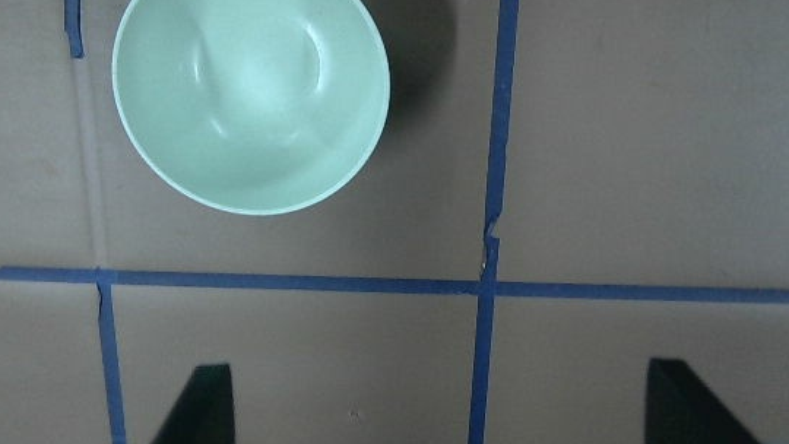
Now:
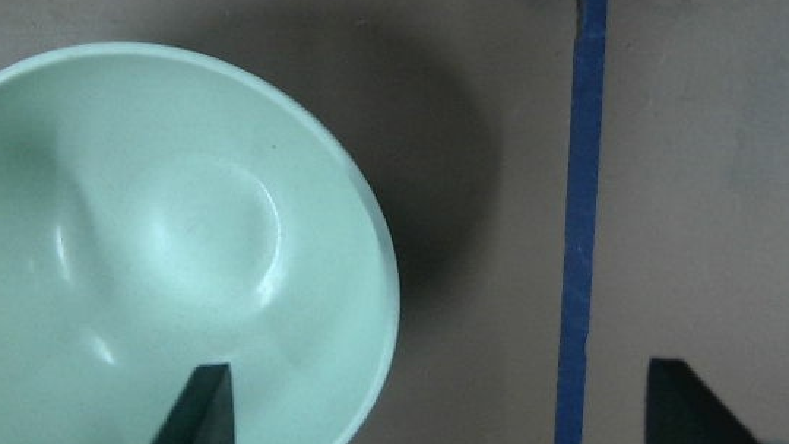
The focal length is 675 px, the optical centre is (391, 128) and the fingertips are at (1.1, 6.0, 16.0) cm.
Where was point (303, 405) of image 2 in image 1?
[328, 165]
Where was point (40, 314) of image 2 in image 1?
[184, 104]
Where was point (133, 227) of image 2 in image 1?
[233, 61]
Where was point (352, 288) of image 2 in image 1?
[363, 95]
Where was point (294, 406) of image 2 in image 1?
[324, 165]
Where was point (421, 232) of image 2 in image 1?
[406, 72]
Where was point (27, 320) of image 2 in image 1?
[177, 106]
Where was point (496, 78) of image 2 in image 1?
out of view
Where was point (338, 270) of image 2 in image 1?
[355, 87]
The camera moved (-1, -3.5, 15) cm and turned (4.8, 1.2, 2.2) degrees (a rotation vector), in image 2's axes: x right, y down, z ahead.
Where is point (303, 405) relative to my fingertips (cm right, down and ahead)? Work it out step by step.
Same point in image 1: (328, 165)
Lens distortion: small
With the camera's turn undone = (328, 165) rotated by (-4.8, -1.2, -2.2) degrees = (316, 225)
Shift in y = 225 - 405 = -180 px
Pixels from centre = 225 - 128 = 97 px
Depth = (focal length * move down - pixels from centre * move ahead) / shift = (675 * (-3.5) - 97 * 15) / (-180) = (-2362.5 - 1455) / (-180) = -3817.5 / (-180) = 21.2 cm
Right of the camera = (x - centre x) * depth / focal length = (303 - 391) * 21.2 / 675 = -2.8 cm
Down from the camera = (y - centre y) * depth / focal length = (405 - 128) * 21.2 / 675 = 8.7 cm
From the fingertips = (right, down, depth) - fingertips = (-2.8, 8.7, 21.2) - (1.1, 6.0, 16.0) = (-3.9, 2.7, 5.2) cm
Is that point where the fingertips would close? no
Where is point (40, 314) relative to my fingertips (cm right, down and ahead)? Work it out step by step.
Same point in image 1: (184, 104)
Lens distortion: small
With the camera's turn undone = (184, 104) rotated by (-4.8, -1.2, -2.2) degrees = (169, 169)
Shift in y = 169 - 314 = -145 px
Pixels from centre = 169 - 128 = 41 px
Depth = (focal length * move down - pixels from centre * move ahead) / shift = (675 * (-3.5) - 41 * 15) / (-145) = (-2362.5 - 615) / (-145) = -2977.5 / (-145) = 20.5 cm
Right of the camera = (x - centre x) * depth / focal length = (40 - 391) * 20.5 / 675 = -10.7 cm
Down from the camera = (y - centre y) * depth / focal length = (314 - 128) * 20.5 / 675 = 5.6 cm
From the fingertips = (right, down, depth) - fingertips = (-10.7, 5.6, 20.5) - (1.1, 6.0, 16.0) = (-11.8, -0.4, 4.5) cm
Is that point where the fingertips would close? no
